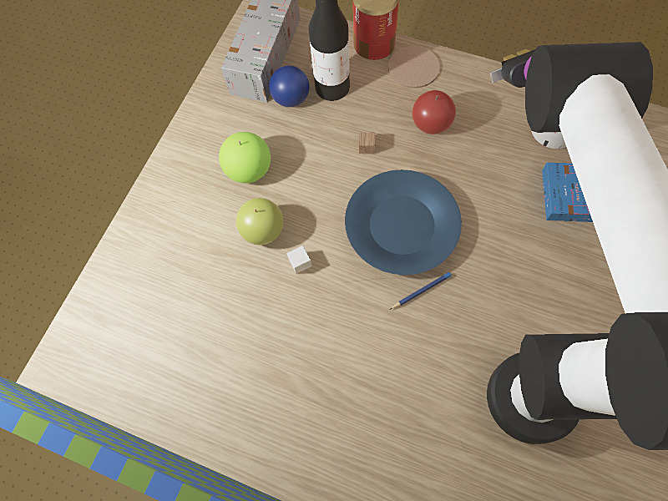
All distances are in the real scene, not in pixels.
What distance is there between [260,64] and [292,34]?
0.463 ft

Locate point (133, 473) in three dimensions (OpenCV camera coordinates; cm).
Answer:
(-17.5, 19.4, 49.3)

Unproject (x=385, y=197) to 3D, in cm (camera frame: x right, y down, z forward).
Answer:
(8.0, -8.3, 88.6)

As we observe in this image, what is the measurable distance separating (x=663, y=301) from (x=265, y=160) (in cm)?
60.8

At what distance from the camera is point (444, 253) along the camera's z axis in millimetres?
833

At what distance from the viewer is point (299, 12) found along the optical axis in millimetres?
1022

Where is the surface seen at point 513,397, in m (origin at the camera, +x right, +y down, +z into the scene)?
(0.230, 0.187, 0.723)

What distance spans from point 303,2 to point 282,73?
1.270 meters

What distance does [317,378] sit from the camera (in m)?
0.788

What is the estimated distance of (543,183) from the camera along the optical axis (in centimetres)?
88.9

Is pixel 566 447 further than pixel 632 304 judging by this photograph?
Yes

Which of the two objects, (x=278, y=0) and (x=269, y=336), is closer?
(x=269, y=336)

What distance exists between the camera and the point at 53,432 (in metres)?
0.509

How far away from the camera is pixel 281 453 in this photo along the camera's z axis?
2.469 ft

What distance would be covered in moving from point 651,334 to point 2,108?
2.099 metres

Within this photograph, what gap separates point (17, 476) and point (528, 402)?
4.550 feet

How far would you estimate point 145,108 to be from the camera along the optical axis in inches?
73.91

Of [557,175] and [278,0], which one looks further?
[278,0]

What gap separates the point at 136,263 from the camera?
0.866 m

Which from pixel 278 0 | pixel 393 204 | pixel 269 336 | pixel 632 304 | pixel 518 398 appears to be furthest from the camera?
pixel 278 0

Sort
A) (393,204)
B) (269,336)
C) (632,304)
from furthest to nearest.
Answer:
1. (393,204)
2. (269,336)
3. (632,304)

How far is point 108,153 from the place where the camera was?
1.817 m

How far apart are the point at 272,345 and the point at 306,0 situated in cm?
159.9
